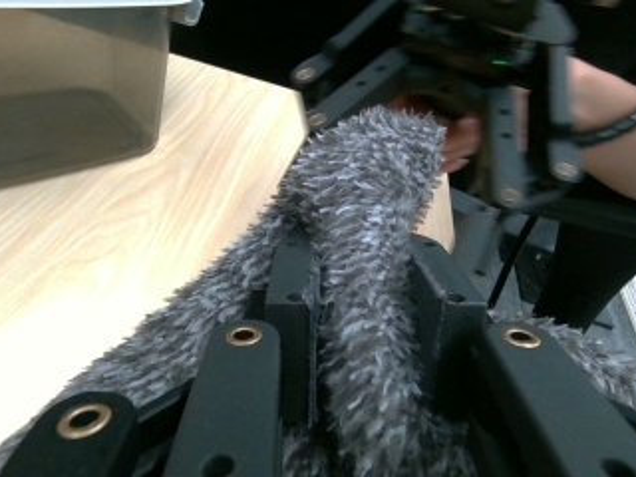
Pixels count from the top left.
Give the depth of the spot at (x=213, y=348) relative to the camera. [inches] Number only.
2.7
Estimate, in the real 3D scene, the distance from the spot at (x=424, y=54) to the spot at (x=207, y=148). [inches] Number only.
9.5
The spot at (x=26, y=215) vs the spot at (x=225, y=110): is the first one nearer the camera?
yes
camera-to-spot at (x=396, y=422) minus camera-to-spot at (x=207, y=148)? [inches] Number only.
-11.7
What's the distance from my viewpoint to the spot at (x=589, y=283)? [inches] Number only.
17.5
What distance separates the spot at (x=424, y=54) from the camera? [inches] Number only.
7.0
